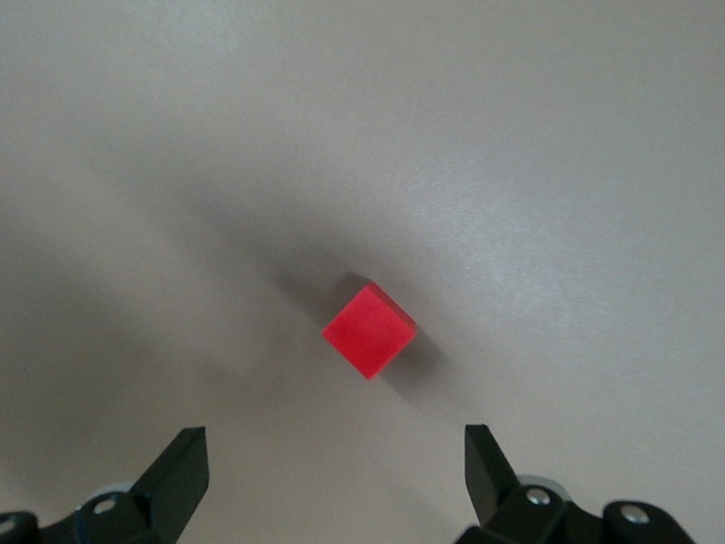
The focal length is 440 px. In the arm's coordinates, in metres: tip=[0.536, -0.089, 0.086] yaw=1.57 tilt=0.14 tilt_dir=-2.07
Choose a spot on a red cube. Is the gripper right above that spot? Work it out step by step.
Red cube: pixel (370, 331)
Where the gripper would land: (366, 365)
Gap right in the picture ~ 0.007 m
Gap up in the picture ~ 0.027 m
Picture right, in the arm's axes = (cos(yaw), sin(yaw)) = (cos(1.57), sin(1.57)) = (0.001, 1.000)
Picture up, in the arm's axes = (-sin(yaw), cos(yaw)) = (-1.000, 0.001)
Move = gap right * picture right + gap up * picture up = 0.007 * (0.001, 1.000) + 0.027 * (-1.000, 0.001) = (-0.027, 0.007) m
Goal = tip + move = (0.536, -0.089) + (-0.027, 0.007) = (0.509, -0.082) m
Length of the move = sqrt((-0.027)**2 + 0.007**2) = 0.028 m
Lined up (within 0.02 m)? 0.028 >= 0.02, so no
